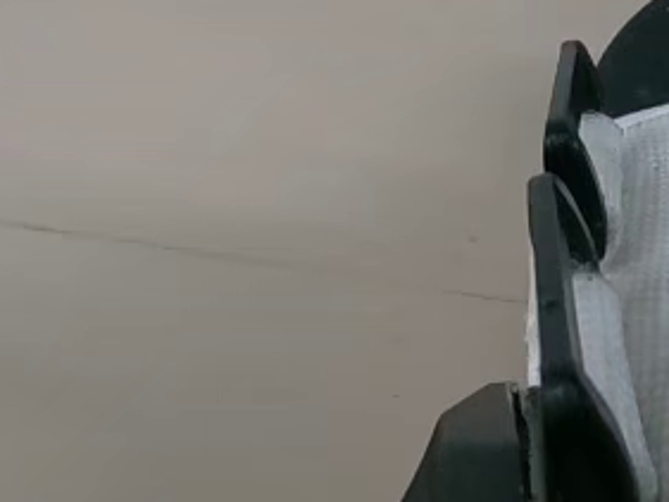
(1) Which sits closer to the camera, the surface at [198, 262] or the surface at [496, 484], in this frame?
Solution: Looking at the surface at [198, 262] and the surface at [496, 484], what sits nearer the lens is the surface at [496, 484].
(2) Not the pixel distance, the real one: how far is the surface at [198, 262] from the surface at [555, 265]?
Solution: The surface at [555, 265] lies at a distance from the surface at [198, 262] of about 12.0cm.
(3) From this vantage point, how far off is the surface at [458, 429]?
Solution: Relative to the camera, the surface at [458, 429] sits at a depth of 6.9cm.
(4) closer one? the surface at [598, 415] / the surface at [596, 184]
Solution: Between the surface at [598, 415] and the surface at [596, 184], the one closer to the camera is the surface at [598, 415].
